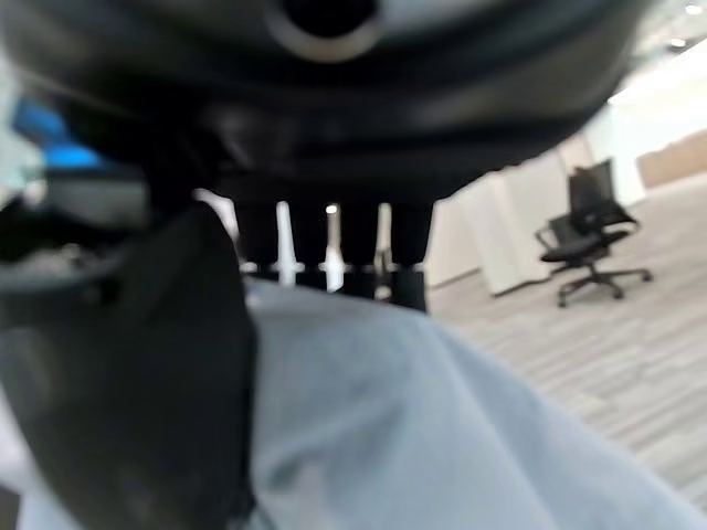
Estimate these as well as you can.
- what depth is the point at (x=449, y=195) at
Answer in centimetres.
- 9.4 centimetres
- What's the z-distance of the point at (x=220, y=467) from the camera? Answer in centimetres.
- 6.6 centimetres
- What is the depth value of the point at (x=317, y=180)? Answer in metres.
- 0.079 metres
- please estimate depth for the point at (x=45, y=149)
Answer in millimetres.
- 59 millimetres
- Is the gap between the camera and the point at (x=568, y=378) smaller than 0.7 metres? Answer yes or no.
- No
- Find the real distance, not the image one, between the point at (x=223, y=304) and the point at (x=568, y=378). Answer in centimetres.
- 160.5 centimetres
